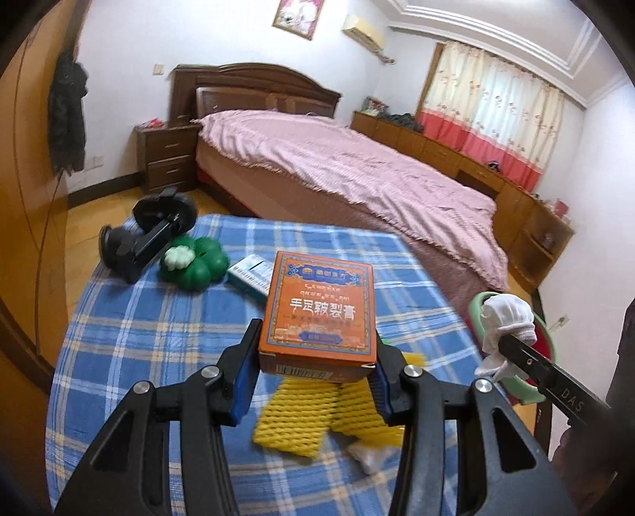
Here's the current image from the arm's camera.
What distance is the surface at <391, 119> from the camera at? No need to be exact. 281 centimeters
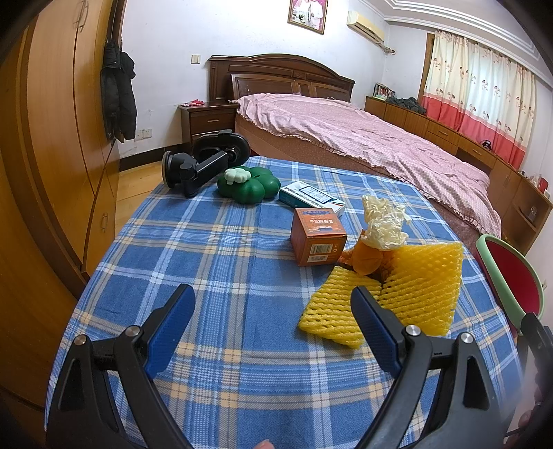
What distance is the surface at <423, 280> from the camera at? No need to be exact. 15 centimeters
